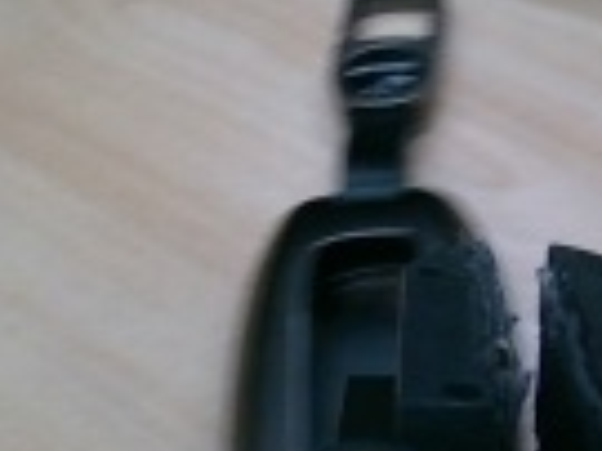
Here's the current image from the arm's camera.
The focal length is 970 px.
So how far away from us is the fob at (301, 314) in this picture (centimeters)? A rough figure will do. The camera is 13 centimeters from the fob at (301, 314).
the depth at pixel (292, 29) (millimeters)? Roughly 209 millimeters from the viewpoint.
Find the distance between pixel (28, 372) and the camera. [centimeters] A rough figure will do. Approximately 16 centimeters.
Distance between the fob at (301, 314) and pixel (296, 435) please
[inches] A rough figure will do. Approximately 1 inch.
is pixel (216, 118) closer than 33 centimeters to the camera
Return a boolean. true
